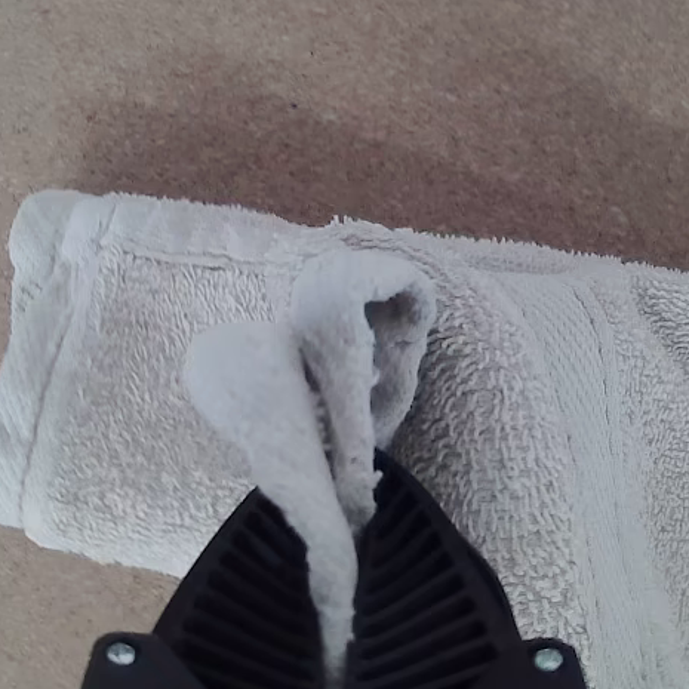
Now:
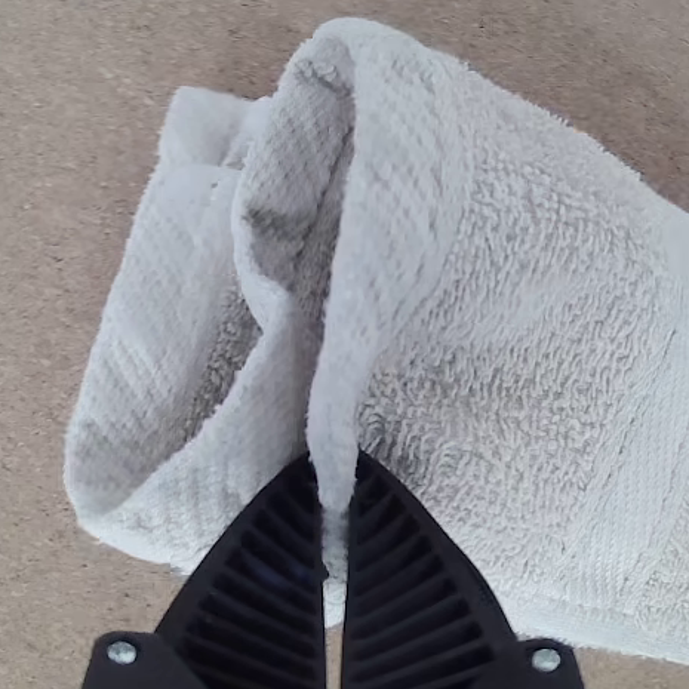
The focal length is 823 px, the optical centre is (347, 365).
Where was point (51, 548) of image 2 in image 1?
[12, 573]
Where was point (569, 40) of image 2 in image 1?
[409, 43]
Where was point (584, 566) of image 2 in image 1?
hidden
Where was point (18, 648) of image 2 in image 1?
[1, 656]
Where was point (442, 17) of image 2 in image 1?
[274, 55]
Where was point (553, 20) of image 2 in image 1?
[390, 27]
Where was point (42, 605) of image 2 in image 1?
[13, 619]
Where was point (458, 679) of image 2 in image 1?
on the gripper
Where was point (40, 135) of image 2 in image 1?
out of view
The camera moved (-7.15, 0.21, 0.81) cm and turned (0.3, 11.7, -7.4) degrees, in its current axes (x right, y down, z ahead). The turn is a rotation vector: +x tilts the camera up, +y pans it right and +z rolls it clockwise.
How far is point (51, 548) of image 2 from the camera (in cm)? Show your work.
Same point in image 1: (12, 573)
Lens distortion: too large to triangulate
Estimated depth ≈ 17.1 cm
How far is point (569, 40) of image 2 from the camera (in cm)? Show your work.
Same point in image 1: (409, 43)
Lens distortion: too large to triangulate
Estimated depth ≈ 19.0 cm
